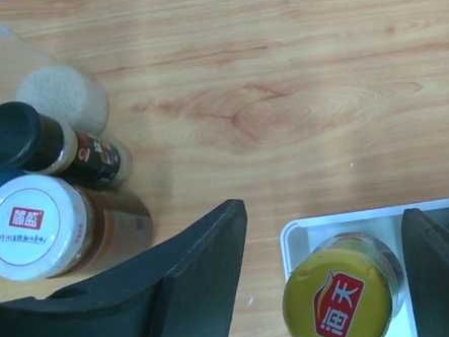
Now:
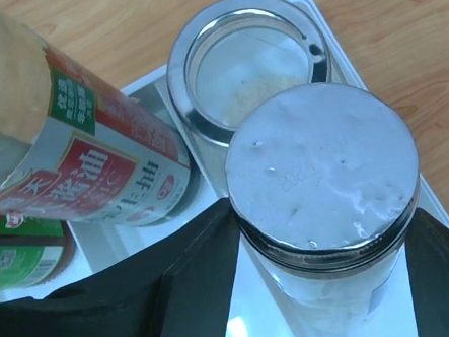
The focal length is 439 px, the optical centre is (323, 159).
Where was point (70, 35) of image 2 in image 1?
[432, 99]
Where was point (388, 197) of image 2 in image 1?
out of view
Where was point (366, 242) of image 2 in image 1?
out of view
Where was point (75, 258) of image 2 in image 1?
hidden
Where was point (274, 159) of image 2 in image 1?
out of view
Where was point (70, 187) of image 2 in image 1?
out of view
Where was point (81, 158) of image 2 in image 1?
out of view
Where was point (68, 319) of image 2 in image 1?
on the gripper
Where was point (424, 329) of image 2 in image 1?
on the gripper
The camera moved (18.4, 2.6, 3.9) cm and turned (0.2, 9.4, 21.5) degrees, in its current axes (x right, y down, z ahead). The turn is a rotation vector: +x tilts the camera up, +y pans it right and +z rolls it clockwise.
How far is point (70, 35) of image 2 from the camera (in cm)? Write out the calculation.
In image 1: (432, 99)
Lens distortion: small
With the camera's turn undone = (432, 99) rotated by (-0.2, -9.4, -21.5) degrees = (331, 80)
Parallax in x = 331 - 70 = 261 px
Pixels from centre = 331 - 323 = 8 px
Depth = (focal length * move right - pixels from centre * move ahead) / parallax = (439 * 18.4 - 8 * 3.9) / 261 = (8077.6 - 31.2) / 261 = 8046.4 / 261 = 30.8 cm
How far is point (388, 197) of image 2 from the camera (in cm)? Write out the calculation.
In image 1: out of view, so can't triangulate
Depth by eye ≈ 11.8 cm
